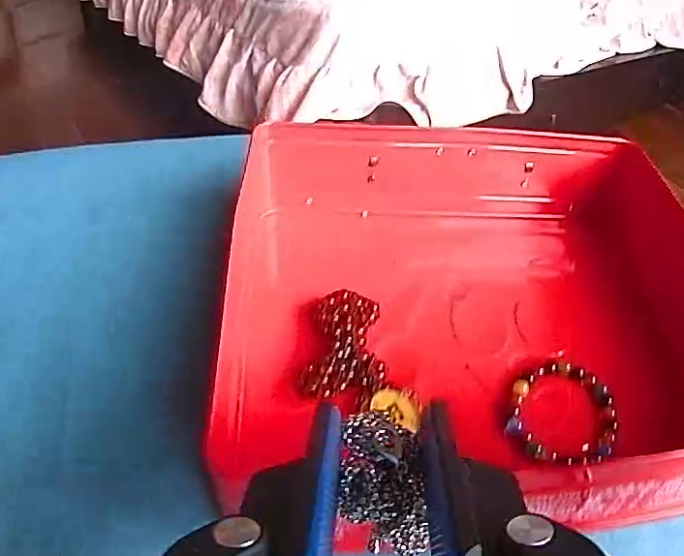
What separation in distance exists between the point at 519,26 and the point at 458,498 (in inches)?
46.50

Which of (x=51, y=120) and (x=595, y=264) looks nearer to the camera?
(x=595, y=264)

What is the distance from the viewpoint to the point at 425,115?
101.3 centimetres

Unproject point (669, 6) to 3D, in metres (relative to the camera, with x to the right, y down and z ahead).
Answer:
(0.926, -0.777, 1.383)

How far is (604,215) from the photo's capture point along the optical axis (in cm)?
38.4

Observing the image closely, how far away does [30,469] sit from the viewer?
0.811 ft

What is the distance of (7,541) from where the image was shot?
8.63 inches

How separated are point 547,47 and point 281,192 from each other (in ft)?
3.337

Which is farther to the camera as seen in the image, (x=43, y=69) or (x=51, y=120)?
(x=43, y=69)

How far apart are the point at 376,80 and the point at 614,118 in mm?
930

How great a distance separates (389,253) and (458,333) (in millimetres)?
72

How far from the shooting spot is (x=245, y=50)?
1013 mm

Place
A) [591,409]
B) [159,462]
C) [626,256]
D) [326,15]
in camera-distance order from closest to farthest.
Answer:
[159,462], [591,409], [626,256], [326,15]

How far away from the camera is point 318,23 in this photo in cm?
88.3

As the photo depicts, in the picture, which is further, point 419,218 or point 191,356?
point 419,218

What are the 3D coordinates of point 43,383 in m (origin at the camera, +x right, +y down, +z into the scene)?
(-0.158, 0.056, 0.283)

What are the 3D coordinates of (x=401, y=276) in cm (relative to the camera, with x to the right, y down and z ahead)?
(3.5, -0.1, 35.2)

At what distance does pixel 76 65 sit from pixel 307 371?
1955 millimetres

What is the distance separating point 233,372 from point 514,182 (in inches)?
9.39

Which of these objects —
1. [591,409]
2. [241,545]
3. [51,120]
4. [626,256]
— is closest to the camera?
[241,545]

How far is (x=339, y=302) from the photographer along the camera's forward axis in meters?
0.314

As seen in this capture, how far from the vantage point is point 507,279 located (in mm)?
354

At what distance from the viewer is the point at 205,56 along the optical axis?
113.8 centimetres
